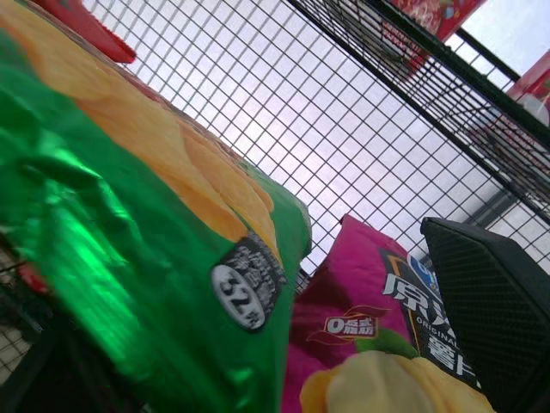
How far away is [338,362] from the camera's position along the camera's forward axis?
0.115 metres

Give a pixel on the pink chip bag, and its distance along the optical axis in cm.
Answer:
[377,317], 13.4 cm

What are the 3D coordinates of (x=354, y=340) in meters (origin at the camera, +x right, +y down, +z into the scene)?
(0.030, 0.049, 0.123)

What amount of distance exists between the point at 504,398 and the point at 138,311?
0.235 feet

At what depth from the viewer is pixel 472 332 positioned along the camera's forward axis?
7.7cm

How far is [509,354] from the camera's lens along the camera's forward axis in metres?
0.066

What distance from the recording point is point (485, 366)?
0.237ft

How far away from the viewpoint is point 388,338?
125 millimetres

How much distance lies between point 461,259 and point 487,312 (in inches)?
0.56

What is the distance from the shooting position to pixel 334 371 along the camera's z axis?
113 millimetres

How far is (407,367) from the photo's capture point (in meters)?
0.115

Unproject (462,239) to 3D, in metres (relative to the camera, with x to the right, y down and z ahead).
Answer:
(0.046, 0.008, 0.081)

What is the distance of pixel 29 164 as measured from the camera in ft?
0.204
